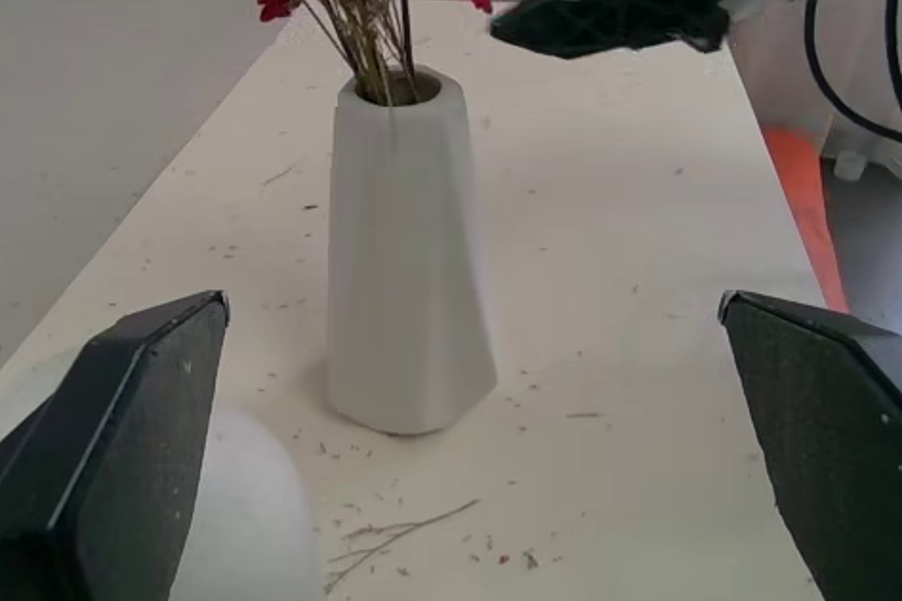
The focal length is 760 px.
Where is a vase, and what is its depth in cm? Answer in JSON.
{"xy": [409, 340], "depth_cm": 28.4}
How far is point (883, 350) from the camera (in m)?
0.075
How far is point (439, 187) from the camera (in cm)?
25.6
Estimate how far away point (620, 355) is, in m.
0.349
